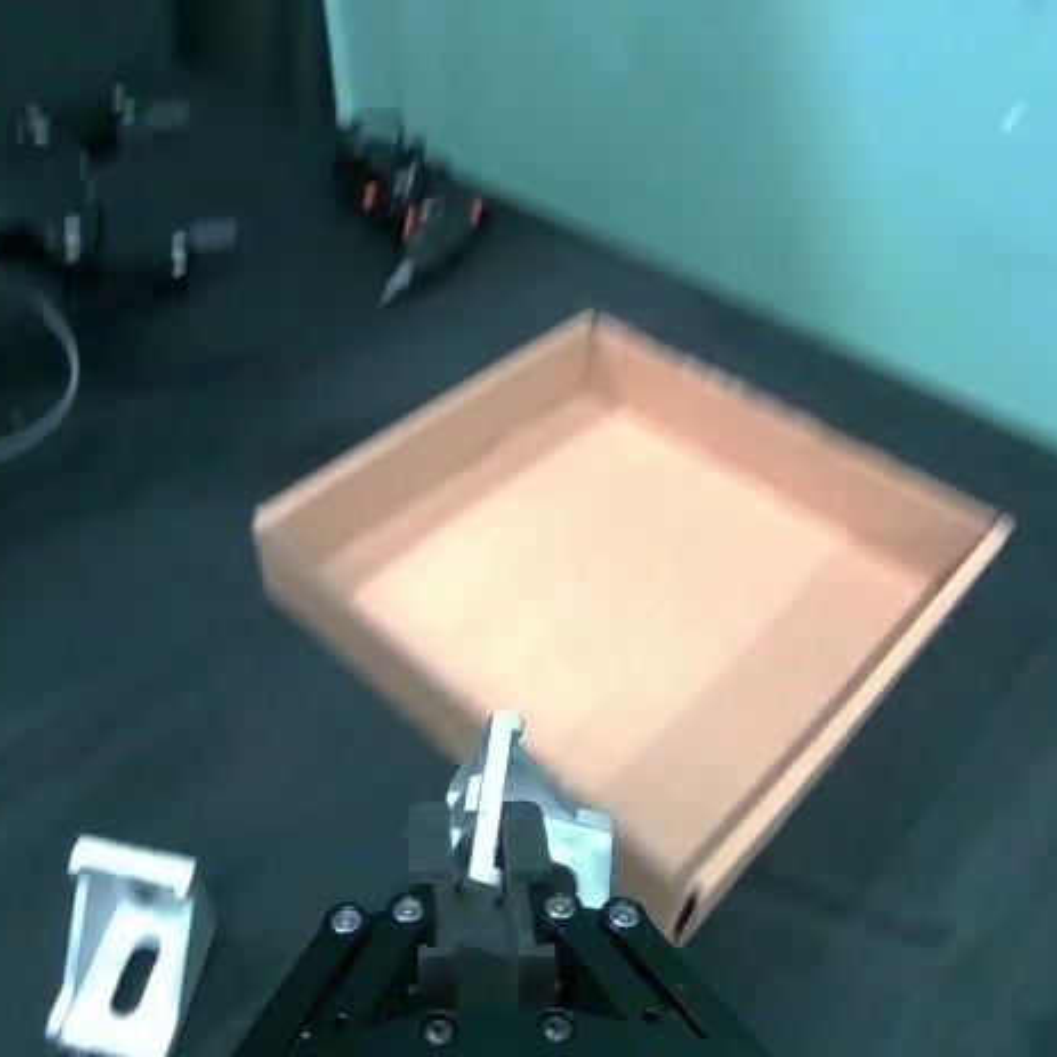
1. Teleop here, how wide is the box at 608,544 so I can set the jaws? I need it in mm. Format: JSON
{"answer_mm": 203}
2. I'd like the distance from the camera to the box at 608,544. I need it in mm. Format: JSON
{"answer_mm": 383}
